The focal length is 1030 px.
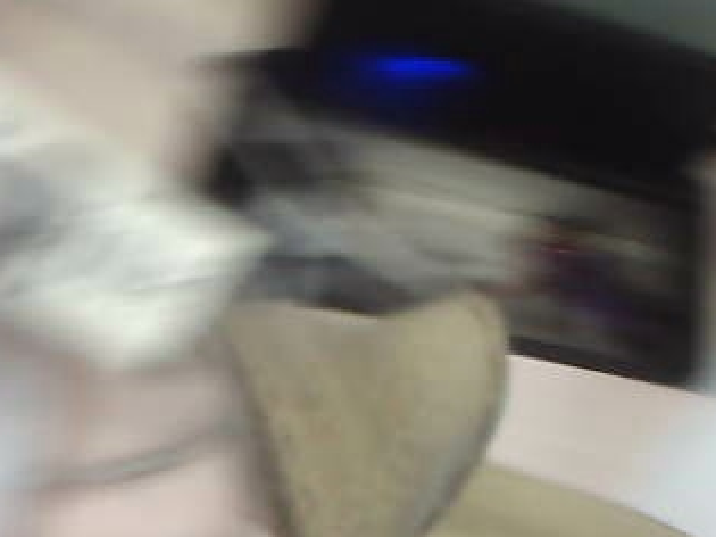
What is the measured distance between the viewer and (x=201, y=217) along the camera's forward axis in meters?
0.40

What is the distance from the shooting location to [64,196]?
389 mm

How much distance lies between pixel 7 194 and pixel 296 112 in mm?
139

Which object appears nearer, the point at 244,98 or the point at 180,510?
the point at 180,510

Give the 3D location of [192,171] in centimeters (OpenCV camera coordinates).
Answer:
(-7.1, -4.2, 45.2)

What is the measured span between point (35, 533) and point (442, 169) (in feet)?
0.74

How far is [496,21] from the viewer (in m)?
0.42

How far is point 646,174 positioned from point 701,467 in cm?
14.0

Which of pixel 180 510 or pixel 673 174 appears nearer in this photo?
pixel 180 510

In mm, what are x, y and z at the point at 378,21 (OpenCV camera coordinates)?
(8, -105, 435)

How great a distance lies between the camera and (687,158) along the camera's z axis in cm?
47.7

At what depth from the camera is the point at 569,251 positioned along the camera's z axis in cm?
48.3

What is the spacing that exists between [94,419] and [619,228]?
0.829ft

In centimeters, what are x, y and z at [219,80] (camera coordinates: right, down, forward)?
(-6.3, -8.5, 47.1)

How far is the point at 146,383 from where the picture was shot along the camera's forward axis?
1.338 ft

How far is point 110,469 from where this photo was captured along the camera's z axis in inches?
15.43

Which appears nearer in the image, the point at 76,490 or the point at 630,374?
the point at 76,490

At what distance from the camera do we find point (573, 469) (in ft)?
1.46

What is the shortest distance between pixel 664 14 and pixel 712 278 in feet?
0.45

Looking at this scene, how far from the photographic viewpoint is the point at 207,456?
400 millimetres

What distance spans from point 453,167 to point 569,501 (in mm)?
160
